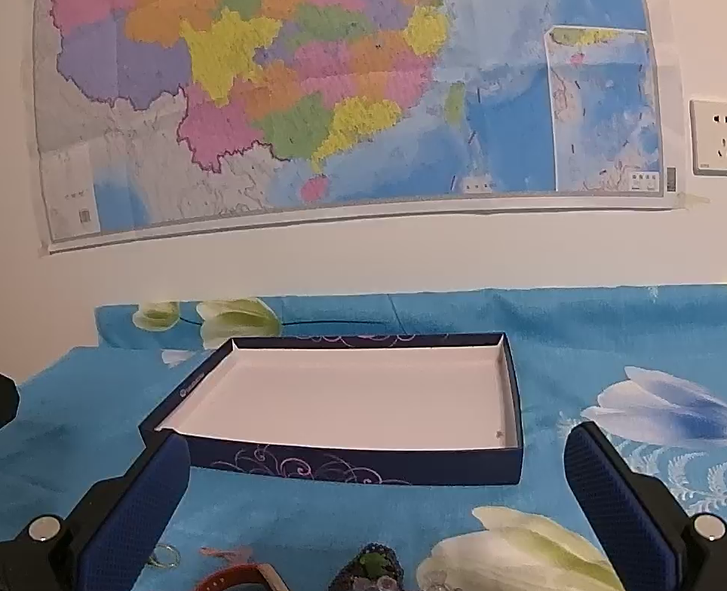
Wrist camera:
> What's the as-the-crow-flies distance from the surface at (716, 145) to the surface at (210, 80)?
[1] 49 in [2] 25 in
2
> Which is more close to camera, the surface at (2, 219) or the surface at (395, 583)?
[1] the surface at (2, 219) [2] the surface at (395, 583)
2
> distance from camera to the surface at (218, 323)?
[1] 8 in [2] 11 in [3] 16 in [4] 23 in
4
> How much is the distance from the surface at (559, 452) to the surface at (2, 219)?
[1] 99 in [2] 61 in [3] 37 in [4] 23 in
3
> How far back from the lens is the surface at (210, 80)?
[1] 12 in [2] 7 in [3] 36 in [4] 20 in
4
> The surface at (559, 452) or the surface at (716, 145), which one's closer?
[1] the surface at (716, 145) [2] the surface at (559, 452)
2
